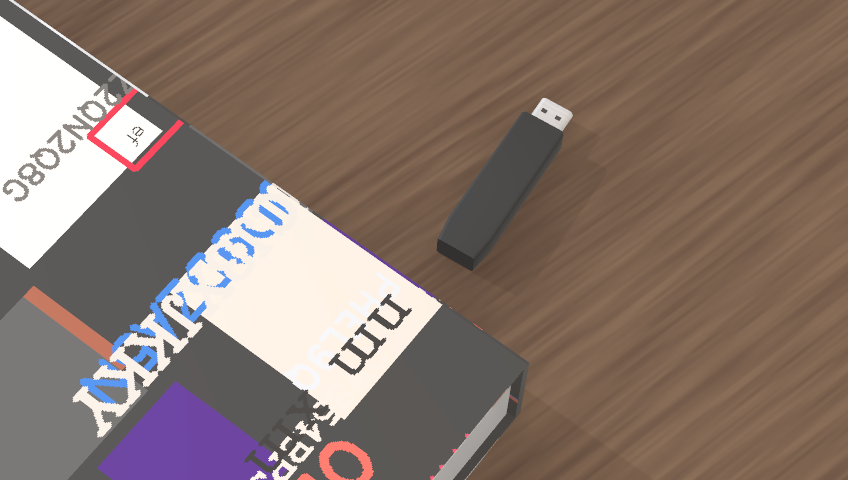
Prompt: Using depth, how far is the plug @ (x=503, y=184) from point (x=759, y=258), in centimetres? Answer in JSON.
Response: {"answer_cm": 6.0}

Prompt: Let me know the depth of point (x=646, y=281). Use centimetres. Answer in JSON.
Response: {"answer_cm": 47.9}

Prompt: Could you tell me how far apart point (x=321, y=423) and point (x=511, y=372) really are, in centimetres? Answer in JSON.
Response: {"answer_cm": 4.0}

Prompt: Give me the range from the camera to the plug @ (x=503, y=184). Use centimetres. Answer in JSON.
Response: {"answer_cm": 48.0}

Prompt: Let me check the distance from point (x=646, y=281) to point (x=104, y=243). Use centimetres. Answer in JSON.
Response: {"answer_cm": 12.1}

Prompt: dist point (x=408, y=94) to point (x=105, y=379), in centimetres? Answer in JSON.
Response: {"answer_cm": 10.9}

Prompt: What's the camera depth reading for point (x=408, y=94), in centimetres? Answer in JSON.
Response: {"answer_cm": 49.9}

